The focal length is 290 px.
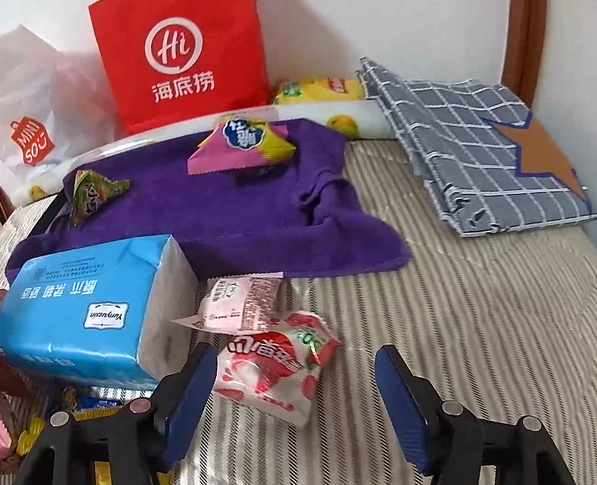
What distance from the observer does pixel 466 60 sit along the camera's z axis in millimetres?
403

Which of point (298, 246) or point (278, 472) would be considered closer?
point (278, 472)

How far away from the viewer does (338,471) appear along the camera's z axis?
0.370 ft

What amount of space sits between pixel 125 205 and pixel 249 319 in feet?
0.78

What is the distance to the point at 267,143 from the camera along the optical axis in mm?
270

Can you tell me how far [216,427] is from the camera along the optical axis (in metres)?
0.13

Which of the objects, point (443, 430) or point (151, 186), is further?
point (151, 186)

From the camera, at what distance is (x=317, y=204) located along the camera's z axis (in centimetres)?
21.7

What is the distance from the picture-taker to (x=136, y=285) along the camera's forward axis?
0.14 meters

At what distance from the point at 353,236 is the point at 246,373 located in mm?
113

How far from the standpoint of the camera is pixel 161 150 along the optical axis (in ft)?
1.10

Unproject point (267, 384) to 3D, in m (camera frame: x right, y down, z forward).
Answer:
(-0.015, 0.069, 0.131)

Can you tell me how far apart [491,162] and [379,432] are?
293 mm

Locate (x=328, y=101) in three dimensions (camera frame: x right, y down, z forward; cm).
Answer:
(3.9, -18.9, 36.0)

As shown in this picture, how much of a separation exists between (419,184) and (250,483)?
11.70 inches

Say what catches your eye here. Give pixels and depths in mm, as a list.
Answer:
- strawberry packet [275, 368]: 136 mm

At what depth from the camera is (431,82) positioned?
369 mm

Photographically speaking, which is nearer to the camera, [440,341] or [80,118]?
[440,341]
